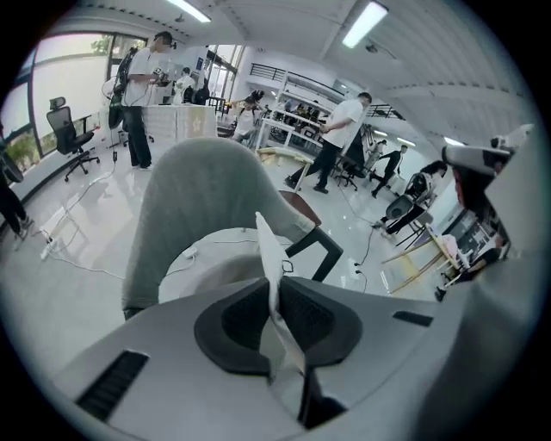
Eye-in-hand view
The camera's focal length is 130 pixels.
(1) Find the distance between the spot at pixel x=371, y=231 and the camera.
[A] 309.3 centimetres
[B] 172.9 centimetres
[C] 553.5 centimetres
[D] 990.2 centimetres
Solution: B
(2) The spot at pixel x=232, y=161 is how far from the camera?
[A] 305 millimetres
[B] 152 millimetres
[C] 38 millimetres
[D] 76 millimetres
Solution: A
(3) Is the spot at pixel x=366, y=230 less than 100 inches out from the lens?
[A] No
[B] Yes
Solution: B
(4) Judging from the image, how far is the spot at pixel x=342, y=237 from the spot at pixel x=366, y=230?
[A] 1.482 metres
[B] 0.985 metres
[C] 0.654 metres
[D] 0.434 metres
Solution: C
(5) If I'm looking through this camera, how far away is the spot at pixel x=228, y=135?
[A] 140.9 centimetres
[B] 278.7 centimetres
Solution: B
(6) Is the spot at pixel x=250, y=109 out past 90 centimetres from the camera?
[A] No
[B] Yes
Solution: B
